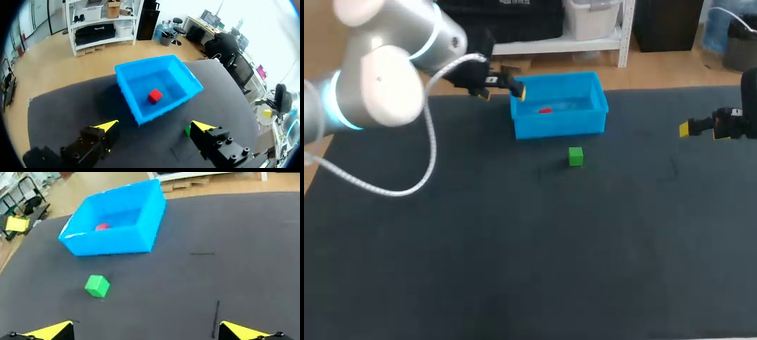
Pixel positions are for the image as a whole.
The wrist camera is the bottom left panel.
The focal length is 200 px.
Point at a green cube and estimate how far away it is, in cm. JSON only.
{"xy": [97, 286], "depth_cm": 35.1}
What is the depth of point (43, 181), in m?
4.027
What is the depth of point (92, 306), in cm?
36.1
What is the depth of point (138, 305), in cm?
32.5
